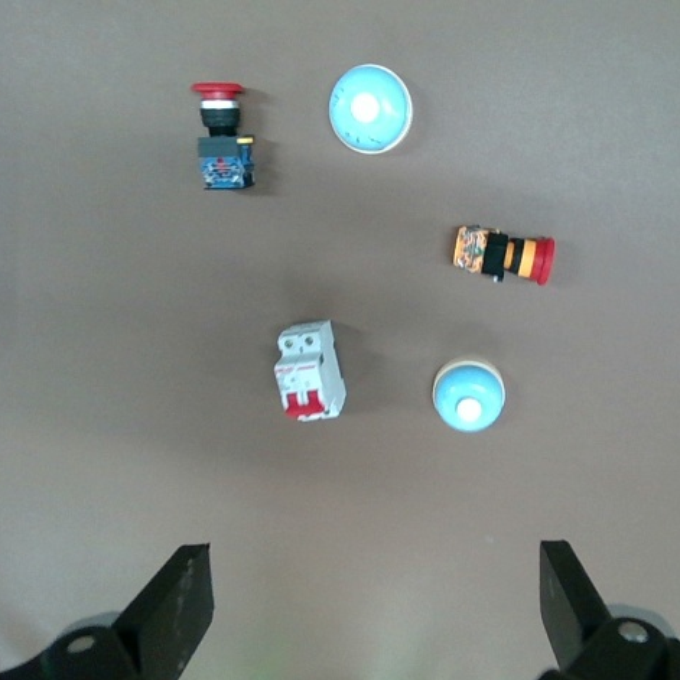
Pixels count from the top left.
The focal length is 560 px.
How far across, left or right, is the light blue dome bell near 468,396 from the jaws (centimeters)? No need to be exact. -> Right 6 cm.
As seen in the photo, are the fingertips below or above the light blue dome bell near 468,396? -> Below.
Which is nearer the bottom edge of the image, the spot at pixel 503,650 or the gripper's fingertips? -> The spot at pixel 503,650.
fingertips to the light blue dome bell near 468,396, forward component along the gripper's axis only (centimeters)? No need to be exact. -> 31 cm.
